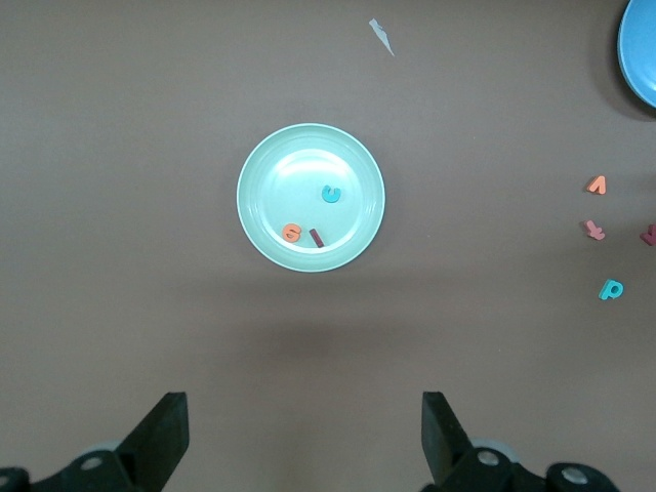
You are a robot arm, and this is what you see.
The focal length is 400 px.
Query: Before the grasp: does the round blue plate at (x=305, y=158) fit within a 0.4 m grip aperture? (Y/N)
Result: Y
